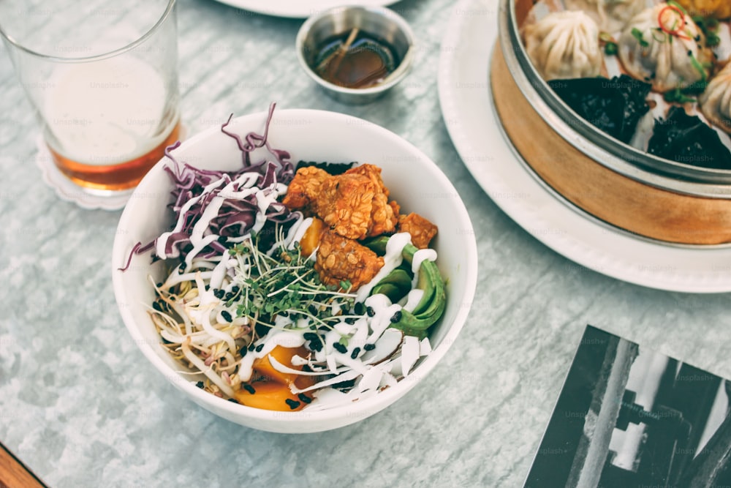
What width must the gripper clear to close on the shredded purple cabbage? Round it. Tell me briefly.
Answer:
My estimate is 6cm.
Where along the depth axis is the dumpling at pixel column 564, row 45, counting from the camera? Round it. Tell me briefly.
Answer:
It's 52cm away.
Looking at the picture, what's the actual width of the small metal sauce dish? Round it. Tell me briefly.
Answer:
Looks like 7cm.
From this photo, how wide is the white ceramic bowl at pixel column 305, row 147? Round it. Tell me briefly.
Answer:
I'd estimate 16cm.
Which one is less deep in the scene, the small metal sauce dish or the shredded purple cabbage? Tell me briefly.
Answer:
The shredded purple cabbage is the nearer one.
